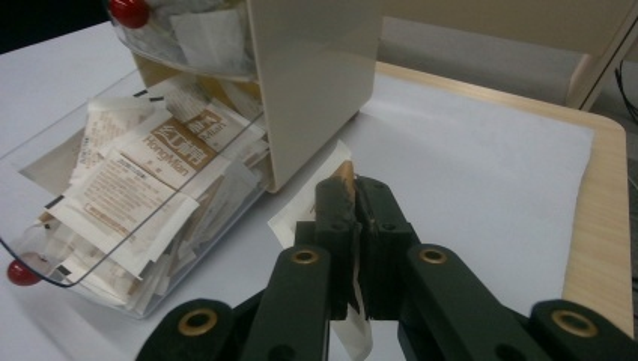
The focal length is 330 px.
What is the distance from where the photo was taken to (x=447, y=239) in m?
0.225

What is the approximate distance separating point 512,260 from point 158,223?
21.9 centimetres

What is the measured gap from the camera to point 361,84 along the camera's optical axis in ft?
0.941

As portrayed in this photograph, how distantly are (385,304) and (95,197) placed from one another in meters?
0.174

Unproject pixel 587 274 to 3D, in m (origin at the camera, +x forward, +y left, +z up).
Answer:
(0.207, -0.172, -0.060)

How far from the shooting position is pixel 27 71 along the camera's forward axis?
1.356 feet

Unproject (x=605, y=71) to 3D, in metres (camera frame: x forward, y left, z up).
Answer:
(1.207, -1.067, 0.404)

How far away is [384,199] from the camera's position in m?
0.093

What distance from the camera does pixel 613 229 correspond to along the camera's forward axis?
233 millimetres

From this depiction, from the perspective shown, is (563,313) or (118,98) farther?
(118,98)

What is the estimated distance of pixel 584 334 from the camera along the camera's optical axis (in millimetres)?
51

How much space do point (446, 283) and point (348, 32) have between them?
21.2 centimetres

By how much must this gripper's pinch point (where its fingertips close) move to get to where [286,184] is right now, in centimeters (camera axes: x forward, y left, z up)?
(15.2, 3.4, 0.3)

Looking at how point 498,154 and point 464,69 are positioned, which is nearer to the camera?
point 498,154

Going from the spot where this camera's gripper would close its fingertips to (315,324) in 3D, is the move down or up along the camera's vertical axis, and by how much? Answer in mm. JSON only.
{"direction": "down", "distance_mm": 16}

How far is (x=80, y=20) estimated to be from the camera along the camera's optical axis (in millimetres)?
668

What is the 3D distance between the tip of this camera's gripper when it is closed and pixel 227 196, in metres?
0.107

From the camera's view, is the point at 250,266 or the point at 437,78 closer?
the point at 250,266

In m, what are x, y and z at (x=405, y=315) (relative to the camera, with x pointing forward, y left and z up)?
(0.076, -0.020, -0.031)

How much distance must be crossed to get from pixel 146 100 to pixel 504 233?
26.6 cm

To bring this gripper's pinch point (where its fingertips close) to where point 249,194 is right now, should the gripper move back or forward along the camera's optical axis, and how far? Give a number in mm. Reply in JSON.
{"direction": "forward", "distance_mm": 103}

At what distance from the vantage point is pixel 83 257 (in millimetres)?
185

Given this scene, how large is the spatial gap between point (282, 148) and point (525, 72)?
1880 millimetres

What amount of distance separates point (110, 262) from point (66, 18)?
71.7 centimetres

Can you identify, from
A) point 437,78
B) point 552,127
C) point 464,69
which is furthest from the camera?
point 464,69

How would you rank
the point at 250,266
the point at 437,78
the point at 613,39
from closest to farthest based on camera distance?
the point at 250,266 < the point at 437,78 < the point at 613,39

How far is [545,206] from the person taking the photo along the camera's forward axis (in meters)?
0.246
